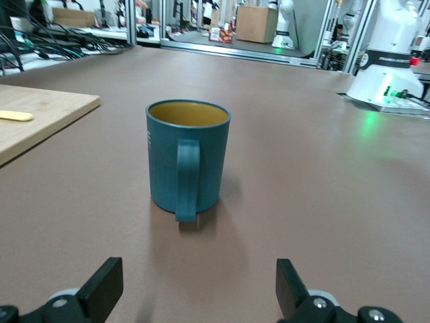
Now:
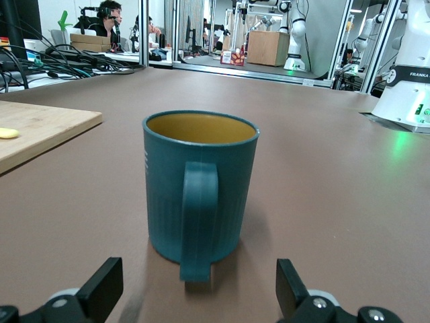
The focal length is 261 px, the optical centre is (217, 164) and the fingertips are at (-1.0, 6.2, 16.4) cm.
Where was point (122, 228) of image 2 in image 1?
[129, 190]
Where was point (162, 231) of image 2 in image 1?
[161, 190]
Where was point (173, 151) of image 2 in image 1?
[168, 131]
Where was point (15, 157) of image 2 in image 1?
[34, 137]
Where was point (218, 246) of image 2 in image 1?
[201, 199]
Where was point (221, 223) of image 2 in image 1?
[203, 183]
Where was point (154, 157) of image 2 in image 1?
[155, 136]
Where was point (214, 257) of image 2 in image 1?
[199, 208]
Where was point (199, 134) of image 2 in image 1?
[187, 118]
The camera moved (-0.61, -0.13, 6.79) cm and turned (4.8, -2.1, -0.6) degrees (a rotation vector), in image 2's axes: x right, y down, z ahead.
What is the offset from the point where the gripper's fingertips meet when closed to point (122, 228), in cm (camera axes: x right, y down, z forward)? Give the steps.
Match in image 1: (129, 190)
Lens distortion: small
With the camera's turn undone = (129, 190) rotated by (-4.8, 2.1, 0.6) degrees = (138, 211)
Disparity in y = 211 - 228 = -17 px
Pixels from centre = 211 - 164 = 47 px
Depth = (focal length × move down - pixels from centre × move ahead) / disparity = (261 × (-0.13) - 47 × 6.79) / (-17) = (-33.93 - 319.13) / (-17) = -353.06 / (-17) = 20.8 cm
Right of the camera = (x - centre x) × depth / focal length = (122 - 217) × 20.8 / 261 = -7.6 cm
Down from the camera = (y - centre y) × depth / focal length = (228 - 164) × 20.8 / 261 = 5.1 cm
From the fingertips = (right, down, depth) - fingertips = (-7.6, 5.1, 20.8) - (-1.0, 6.2, 16.4) = (-6.6, -1.1, 4.4) cm
Between the fingers? no
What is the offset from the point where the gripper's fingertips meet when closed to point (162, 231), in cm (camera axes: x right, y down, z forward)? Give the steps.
Match in image 1: (161, 190)
Lens distortion: small
With the camera's turn undone = (161, 190) rotated by (-4.8, 2.1, 0.6) degrees = (170, 212)
Disparity in y = 212 - 231 = -19 px
Pixels from centre = 212 - 164 = 48 px
Depth = (focal length × move down - pixels from centre × move ahead) / disparity = (261 × (-0.13) - 48 × 6.79) / (-19) = (-33.93 - 325.92) / (-19) = -359.85 / (-19) = 18.9 cm
Right of the camera = (x - centre x) × depth / focal length = (162 - 217) × 18.9 / 261 = -4.0 cm
Down from the camera = (y - centre y) × depth / focal length = (231 - 164) × 18.9 / 261 = 4.9 cm
From the fingertips = (right, down, depth) - fingertips = (-4.0, 4.9, 18.9) - (-1.0, 6.2, 16.4) = (-3.0, -1.3, 2.5) cm
Between the fingers? no
